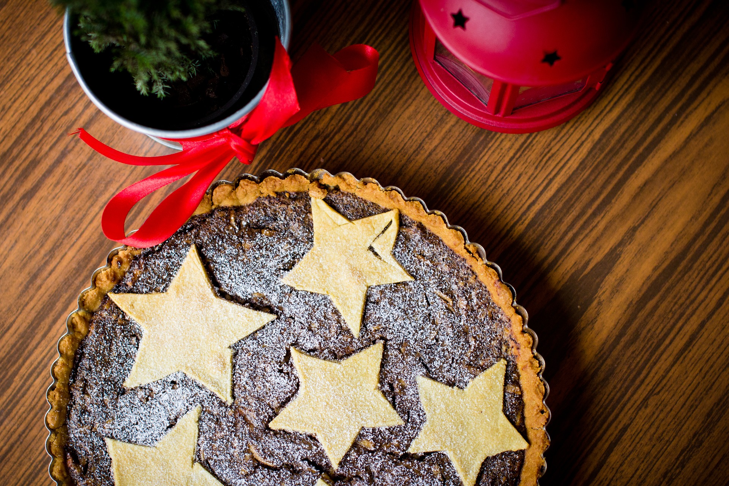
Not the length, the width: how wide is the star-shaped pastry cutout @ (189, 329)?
8.9 centimeters
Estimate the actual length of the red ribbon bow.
16.7 centimeters
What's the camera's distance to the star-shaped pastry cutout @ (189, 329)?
37.0 centimeters
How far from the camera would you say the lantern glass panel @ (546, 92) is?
36.6 centimeters
